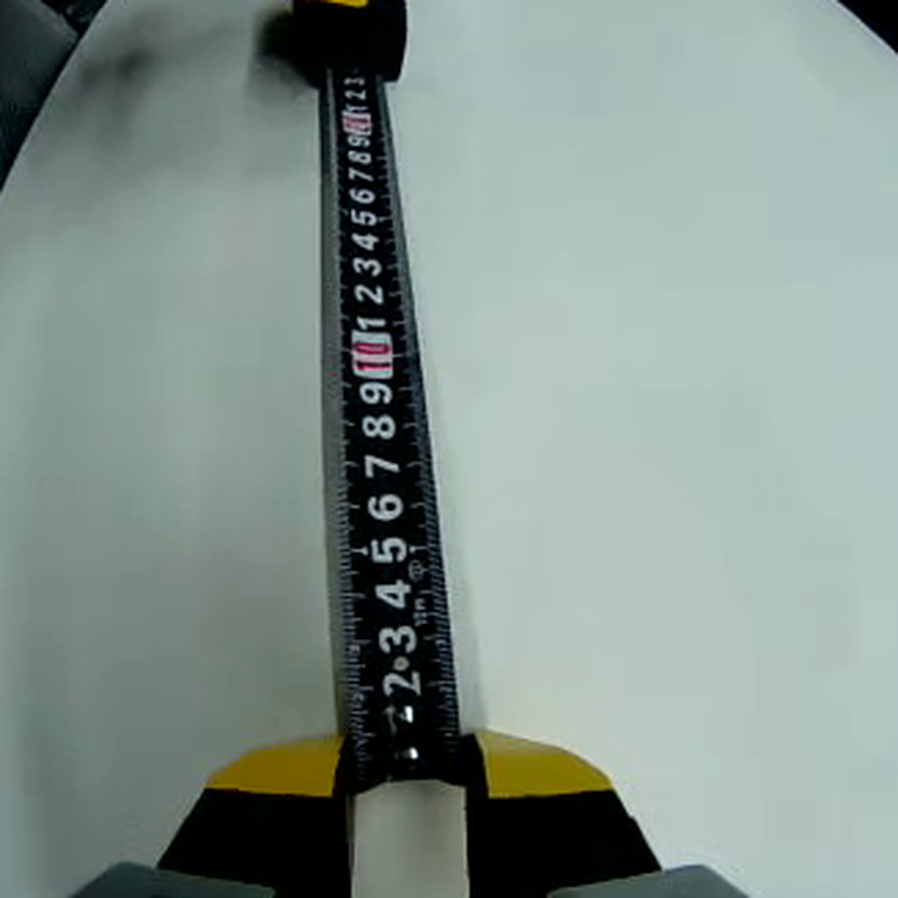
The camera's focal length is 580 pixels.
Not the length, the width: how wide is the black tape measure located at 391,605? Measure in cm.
Best guess: 2.3 centimeters.
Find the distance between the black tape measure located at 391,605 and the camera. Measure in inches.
Looks like 4.9 inches.
